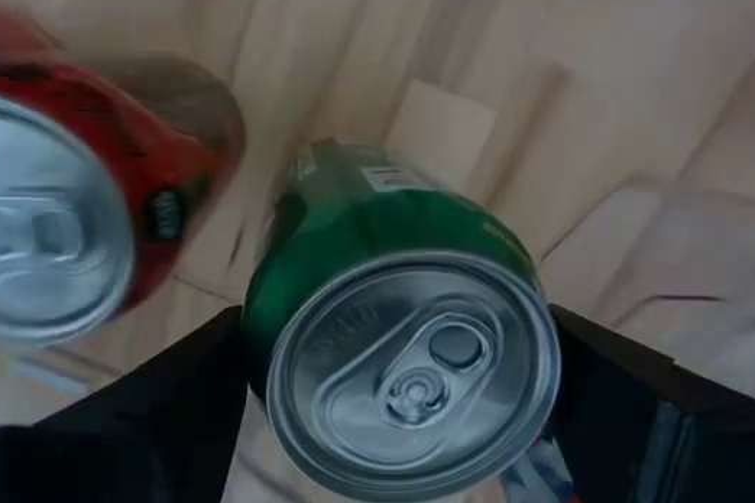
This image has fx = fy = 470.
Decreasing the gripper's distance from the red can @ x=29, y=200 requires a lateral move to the left.
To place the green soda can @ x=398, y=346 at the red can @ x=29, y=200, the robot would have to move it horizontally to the left in the image.
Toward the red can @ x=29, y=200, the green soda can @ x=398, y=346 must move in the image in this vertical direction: up.
